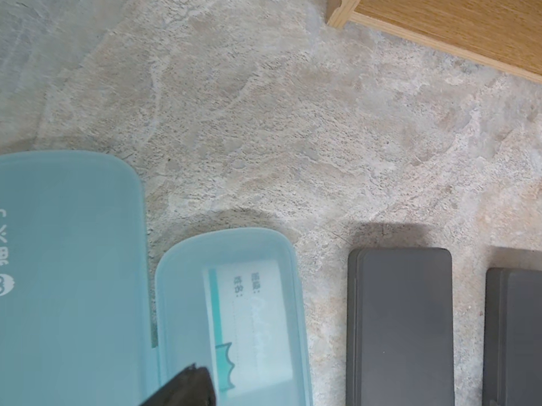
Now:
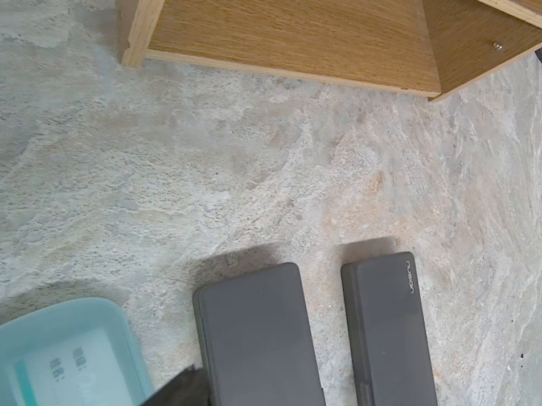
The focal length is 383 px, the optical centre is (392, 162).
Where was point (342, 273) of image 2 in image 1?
[488, 276]
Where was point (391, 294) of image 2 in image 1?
[540, 316]
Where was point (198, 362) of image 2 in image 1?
[340, 322]
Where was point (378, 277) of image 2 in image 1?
[528, 292]
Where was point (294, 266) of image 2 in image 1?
[447, 254]
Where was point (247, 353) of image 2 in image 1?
[392, 328]
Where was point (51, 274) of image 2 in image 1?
[244, 201]
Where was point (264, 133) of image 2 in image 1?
[435, 113]
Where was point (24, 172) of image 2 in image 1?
[240, 105]
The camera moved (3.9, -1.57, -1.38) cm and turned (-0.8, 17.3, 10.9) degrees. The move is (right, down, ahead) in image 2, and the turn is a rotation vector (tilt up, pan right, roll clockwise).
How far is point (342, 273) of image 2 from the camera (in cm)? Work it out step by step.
In image 1: (488, 276)
Lens distortion: small, but non-square pixels can throw off triangulation
Estimated depth ~ 32.4 cm
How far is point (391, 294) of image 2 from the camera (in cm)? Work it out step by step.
In image 1: (540, 316)
Lens distortion: small, but non-square pixels can throw off triangulation
Estimated depth ~ 32.5 cm
